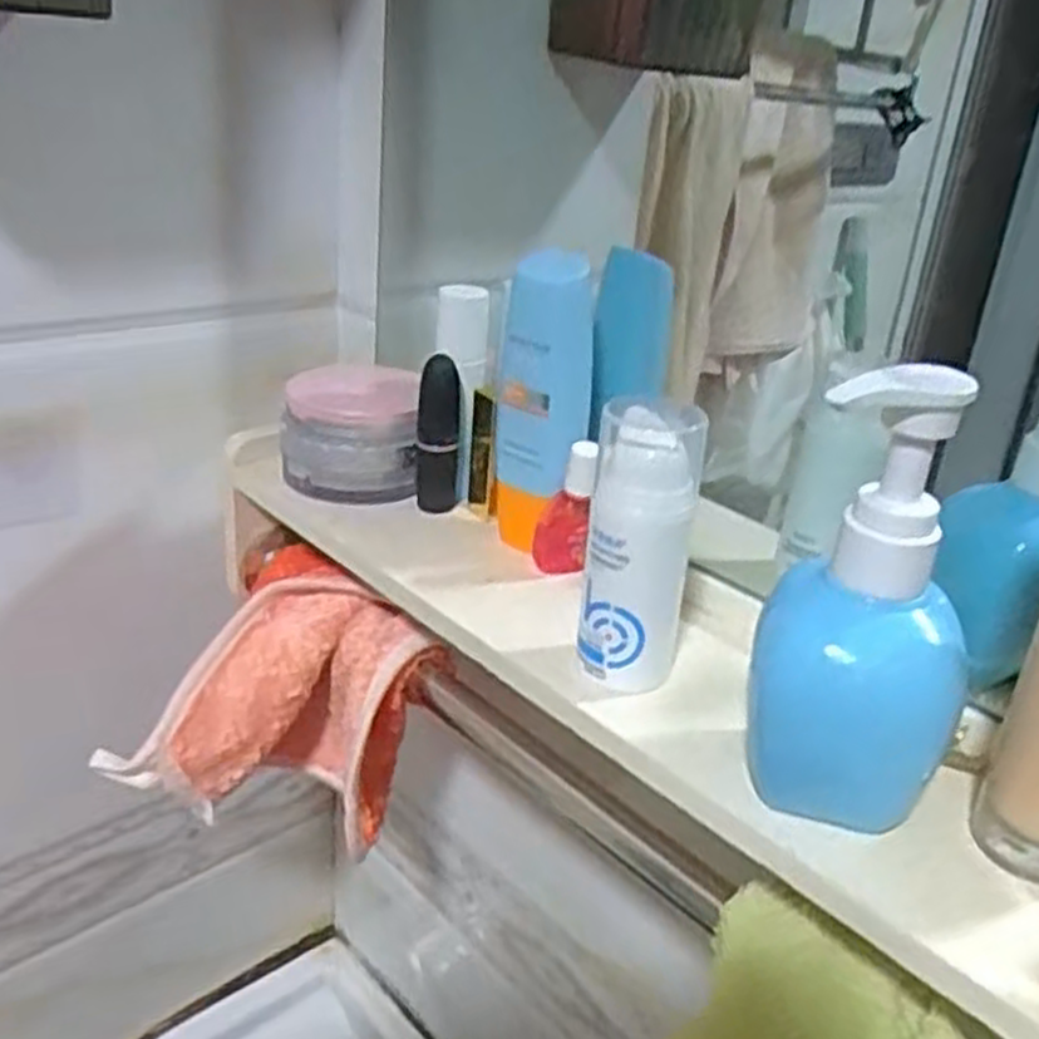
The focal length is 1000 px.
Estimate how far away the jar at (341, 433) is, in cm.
51.8
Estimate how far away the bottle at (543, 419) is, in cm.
42.8
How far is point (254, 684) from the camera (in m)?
0.44
